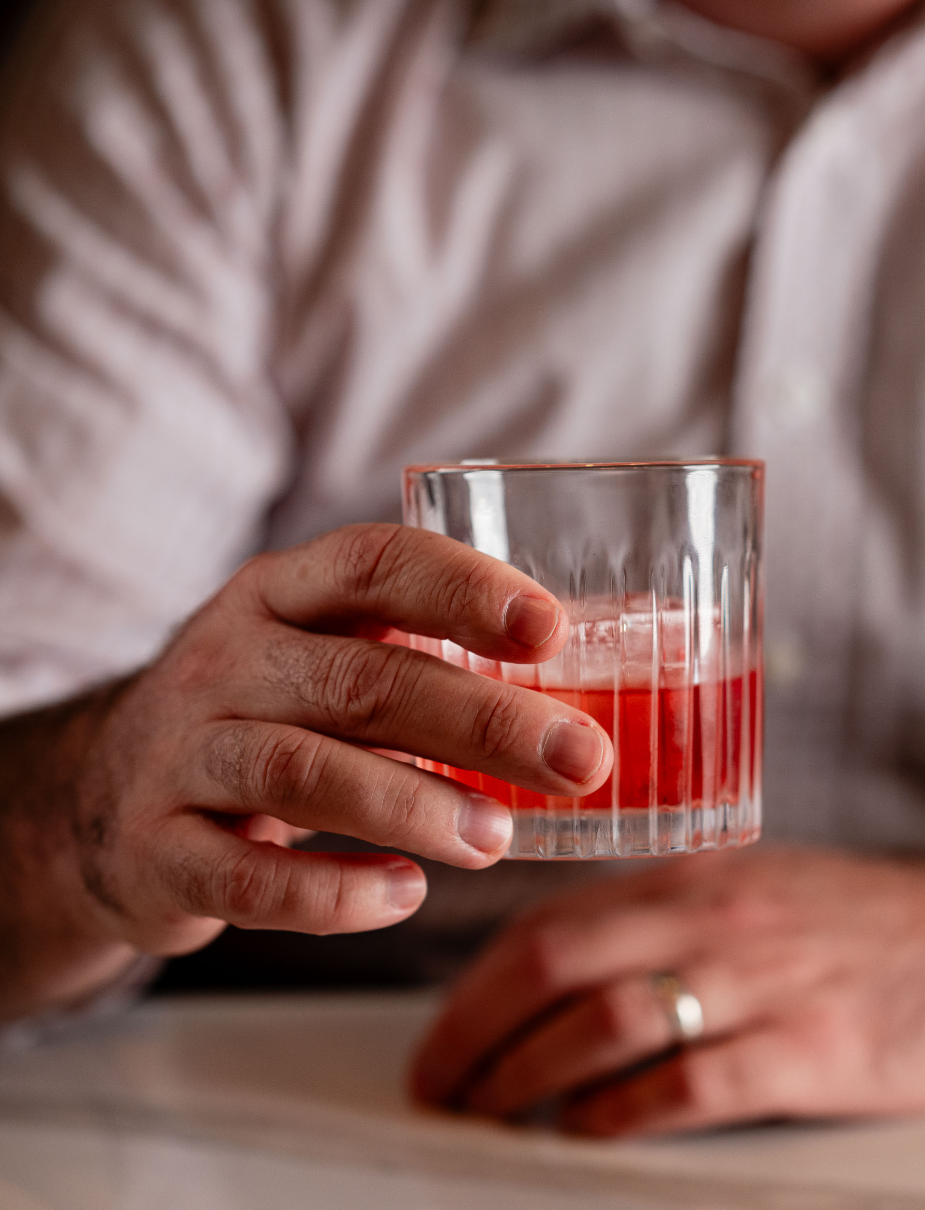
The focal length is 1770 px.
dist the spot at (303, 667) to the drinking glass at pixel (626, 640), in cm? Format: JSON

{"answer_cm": 7.4}

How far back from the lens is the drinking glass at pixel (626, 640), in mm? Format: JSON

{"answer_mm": 406}

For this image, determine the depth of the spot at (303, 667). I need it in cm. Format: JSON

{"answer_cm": 40.5}

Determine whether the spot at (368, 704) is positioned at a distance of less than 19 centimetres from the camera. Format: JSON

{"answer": false}

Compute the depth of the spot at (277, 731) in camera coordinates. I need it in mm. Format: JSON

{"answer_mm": 404}

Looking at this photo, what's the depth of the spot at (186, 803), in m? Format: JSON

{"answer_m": 0.423}

